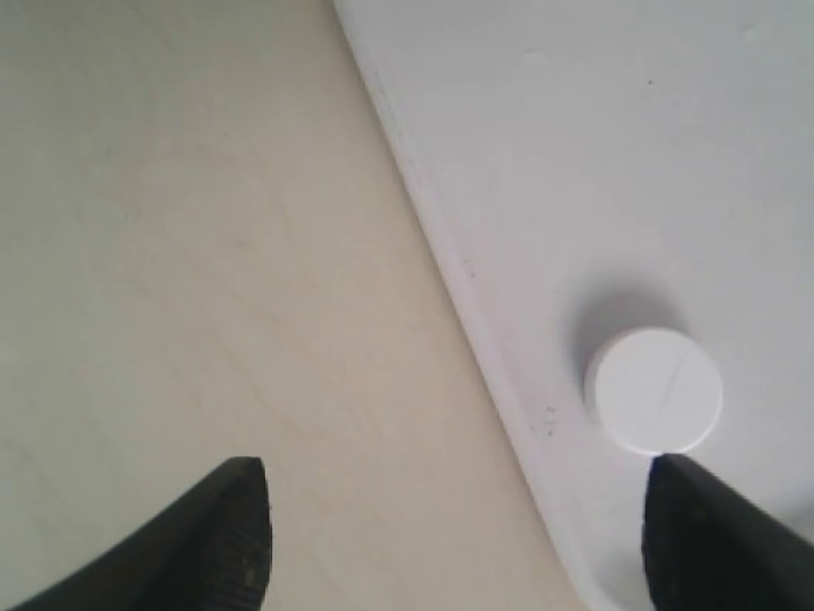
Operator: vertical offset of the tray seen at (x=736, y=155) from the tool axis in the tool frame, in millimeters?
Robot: It's 42 mm up in the gripper's frame.
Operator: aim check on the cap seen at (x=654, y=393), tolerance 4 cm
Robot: no
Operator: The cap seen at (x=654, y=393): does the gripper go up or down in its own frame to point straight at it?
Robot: Move down.
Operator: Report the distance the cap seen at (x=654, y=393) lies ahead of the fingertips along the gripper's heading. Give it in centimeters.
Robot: Estimated 8.5 cm.
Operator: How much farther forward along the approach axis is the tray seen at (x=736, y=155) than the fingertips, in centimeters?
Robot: 13.1 cm in the pointing direction.
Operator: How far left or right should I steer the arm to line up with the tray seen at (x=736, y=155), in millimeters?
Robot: I'd say 93 mm right.
